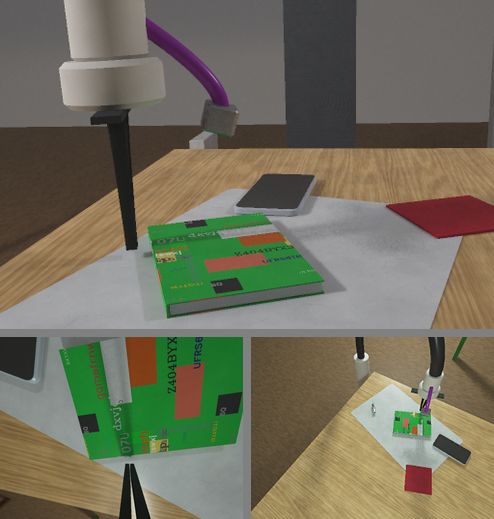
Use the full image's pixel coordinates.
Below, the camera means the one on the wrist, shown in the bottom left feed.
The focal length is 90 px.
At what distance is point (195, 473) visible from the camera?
0.414ft

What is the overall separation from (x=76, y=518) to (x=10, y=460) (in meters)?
1.48

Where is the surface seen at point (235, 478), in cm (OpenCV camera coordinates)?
(16.2, 7.1, 12.7)

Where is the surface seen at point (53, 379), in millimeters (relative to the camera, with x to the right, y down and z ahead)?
(-74, -53, 97)

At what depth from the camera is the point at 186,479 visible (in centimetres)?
12.9

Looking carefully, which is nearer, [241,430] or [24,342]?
[24,342]

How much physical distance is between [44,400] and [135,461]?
0.444 feet

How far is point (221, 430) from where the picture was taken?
97 mm

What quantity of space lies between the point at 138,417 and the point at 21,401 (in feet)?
0.45

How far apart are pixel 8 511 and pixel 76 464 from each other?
1.90 m

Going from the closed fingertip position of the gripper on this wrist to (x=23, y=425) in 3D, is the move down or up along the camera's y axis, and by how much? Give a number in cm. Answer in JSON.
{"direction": "up", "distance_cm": 5.4}

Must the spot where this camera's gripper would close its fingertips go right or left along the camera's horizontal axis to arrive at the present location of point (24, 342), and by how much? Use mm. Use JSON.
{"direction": "left", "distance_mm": 99}

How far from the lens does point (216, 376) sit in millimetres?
83

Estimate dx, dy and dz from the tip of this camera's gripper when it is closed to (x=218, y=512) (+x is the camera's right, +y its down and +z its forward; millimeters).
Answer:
(148, 88, 30)

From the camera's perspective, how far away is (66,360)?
0.08 metres

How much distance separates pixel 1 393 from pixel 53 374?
67 mm

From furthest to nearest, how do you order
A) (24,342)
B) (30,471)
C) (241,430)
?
(30,471) → (241,430) → (24,342)

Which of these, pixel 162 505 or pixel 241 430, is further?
pixel 162 505

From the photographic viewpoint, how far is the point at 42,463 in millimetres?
129

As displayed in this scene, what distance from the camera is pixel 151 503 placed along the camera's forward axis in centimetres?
14.6

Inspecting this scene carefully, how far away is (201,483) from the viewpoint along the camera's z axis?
5.16 inches

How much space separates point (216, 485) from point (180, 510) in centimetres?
6.9

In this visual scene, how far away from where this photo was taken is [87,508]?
0.15 metres

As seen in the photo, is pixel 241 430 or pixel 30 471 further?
pixel 30 471

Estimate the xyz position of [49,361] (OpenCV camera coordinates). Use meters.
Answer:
(-0.075, -0.069, 0.093)

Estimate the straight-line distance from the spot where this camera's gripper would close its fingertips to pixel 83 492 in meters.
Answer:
0.09

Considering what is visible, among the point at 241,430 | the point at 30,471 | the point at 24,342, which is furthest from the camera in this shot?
the point at 30,471
